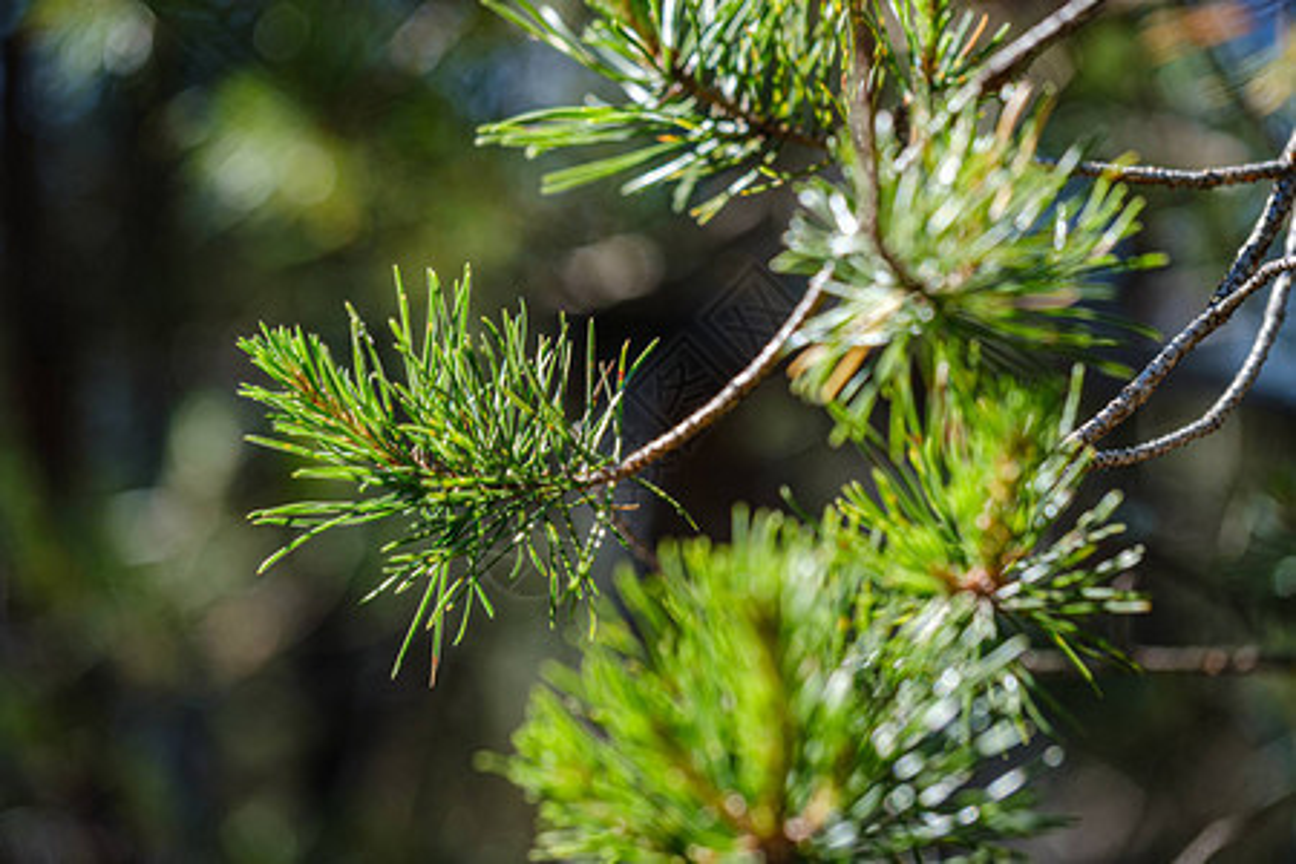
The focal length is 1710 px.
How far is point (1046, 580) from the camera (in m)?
0.53
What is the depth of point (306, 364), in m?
0.53
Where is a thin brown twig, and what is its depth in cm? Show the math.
Position in the image: (715, 401)
Opposite edges: (586, 488), (825, 283)
Apparent size = √((825 − 586)² + (488 − 283)²) = 315 px
Real size ≈ 9.5 cm
Depth = focal length × real size ÷ apparent size = 1710 × 9.5 ÷ 315 = 51.6 cm
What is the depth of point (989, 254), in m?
0.45
